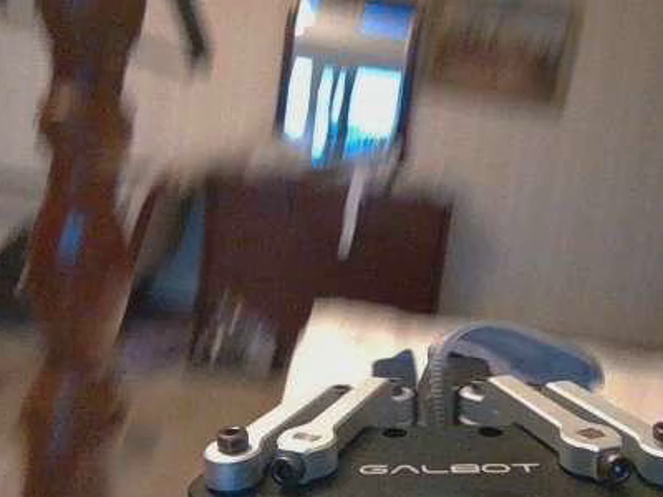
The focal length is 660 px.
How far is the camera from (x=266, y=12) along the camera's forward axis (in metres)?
3.426

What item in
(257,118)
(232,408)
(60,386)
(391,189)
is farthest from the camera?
(257,118)

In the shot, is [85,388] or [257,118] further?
[257,118]

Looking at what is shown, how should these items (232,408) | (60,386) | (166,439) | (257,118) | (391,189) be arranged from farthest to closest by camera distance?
(257,118) → (391,189) → (232,408) → (166,439) → (60,386)

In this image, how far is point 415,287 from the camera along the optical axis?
10.303ft

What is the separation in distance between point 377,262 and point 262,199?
614 mm

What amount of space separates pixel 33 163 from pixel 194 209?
906 mm

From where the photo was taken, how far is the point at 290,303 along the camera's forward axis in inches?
125.08

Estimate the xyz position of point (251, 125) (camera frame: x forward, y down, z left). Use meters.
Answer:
(3.513, -0.660, 0.422)

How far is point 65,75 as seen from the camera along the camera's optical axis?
52.4 centimetres

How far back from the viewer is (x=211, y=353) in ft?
10.019

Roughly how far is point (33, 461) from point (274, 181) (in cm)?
255.4

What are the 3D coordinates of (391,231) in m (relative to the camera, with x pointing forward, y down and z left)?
(3.100, -0.084, -0.290)

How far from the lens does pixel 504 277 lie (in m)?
3.618

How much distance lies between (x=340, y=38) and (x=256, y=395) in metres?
1.853

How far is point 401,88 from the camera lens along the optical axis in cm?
344.2

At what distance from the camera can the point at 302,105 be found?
11.358 feet

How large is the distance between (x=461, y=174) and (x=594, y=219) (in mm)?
803

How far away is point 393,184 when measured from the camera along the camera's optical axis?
3125 millimetres

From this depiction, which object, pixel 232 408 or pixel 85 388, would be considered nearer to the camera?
pixel 85 388

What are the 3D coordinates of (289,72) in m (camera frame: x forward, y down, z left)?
(3.433, -0.928, 0.218)

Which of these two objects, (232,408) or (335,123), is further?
(335,123)

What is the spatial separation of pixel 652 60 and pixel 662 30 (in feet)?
0.562
